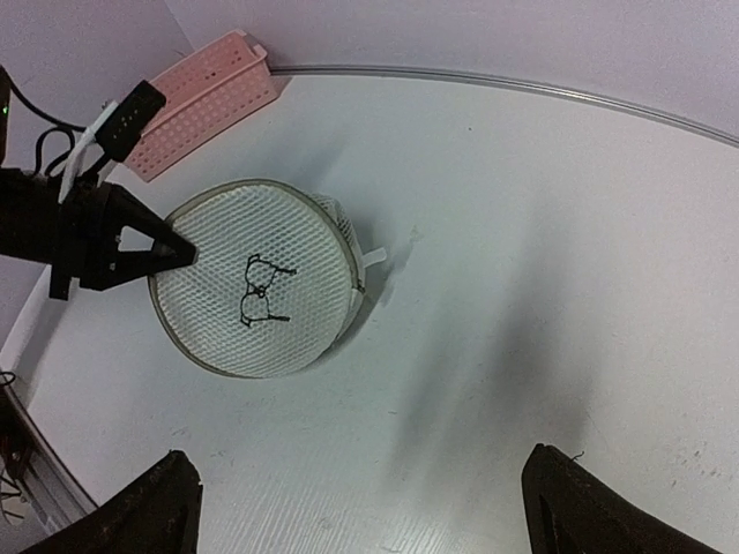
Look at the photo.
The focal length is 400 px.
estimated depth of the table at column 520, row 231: 37.1cm
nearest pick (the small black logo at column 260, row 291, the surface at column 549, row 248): The small black logo at column 260, row 291
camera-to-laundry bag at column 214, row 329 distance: 29.3cm
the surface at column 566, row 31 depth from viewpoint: 40.8cm
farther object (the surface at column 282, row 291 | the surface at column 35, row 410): The surface at column 35, row 410
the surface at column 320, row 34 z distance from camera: 58.8cm
